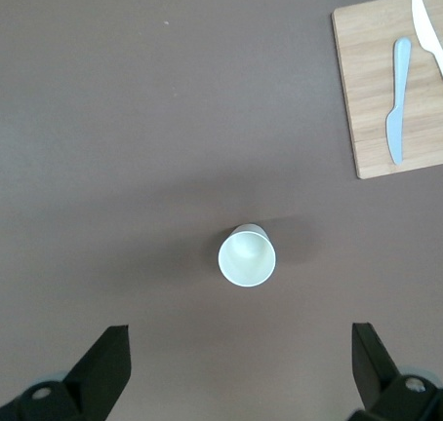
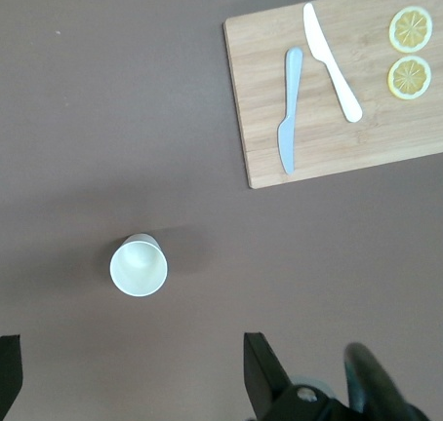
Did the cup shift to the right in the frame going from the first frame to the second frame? no
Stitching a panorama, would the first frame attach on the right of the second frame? no
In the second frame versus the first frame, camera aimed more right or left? right
